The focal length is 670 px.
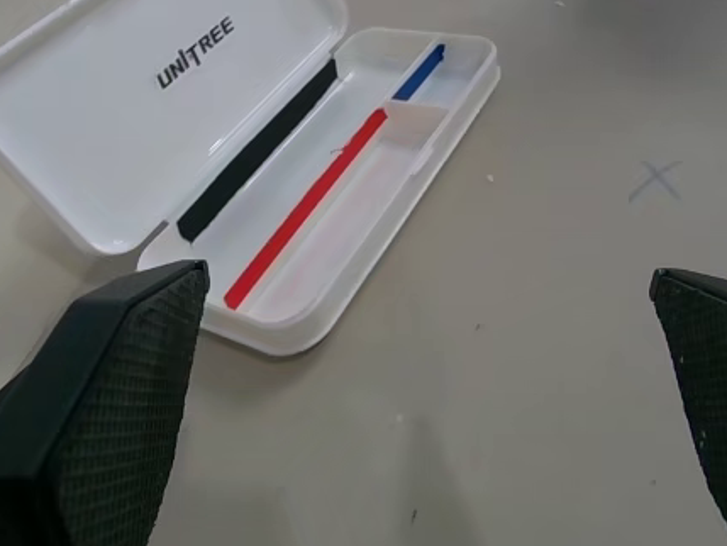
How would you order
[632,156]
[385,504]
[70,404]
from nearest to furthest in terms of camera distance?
[70,404] < [385,504] < [632,156]

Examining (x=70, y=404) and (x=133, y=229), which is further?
(x=133, y=229)

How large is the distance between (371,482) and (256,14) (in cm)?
19.0

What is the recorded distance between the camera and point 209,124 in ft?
0.867

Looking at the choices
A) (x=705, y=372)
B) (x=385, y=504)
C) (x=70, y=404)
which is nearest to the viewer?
(x=70, y=404)

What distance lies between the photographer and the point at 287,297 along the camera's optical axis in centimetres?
25.4

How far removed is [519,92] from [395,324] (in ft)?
0.433

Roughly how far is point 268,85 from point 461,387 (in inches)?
5.99

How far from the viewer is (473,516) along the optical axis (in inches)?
7.53

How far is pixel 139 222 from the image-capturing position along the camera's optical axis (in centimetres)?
24.4

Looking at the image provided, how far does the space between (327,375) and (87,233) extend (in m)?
0.095

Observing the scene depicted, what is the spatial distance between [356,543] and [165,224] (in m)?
0.140

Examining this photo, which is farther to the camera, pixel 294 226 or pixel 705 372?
pixel 294 226

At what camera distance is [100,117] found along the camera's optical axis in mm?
232

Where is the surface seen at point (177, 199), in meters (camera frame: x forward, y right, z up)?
(0.255, -0.071, 0.028)

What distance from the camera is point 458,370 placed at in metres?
0.224

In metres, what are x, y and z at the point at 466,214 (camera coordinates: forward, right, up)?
(0.266, 0.041, 0.023)

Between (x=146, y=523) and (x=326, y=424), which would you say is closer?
(x=146, y=523)

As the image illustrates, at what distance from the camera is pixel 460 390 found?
0.717ft

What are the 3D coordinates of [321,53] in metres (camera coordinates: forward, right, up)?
(0.302, -0.019, 0.100)

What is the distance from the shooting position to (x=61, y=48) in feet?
0.719

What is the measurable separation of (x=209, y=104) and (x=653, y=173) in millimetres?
177

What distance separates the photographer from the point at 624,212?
25.0 cm
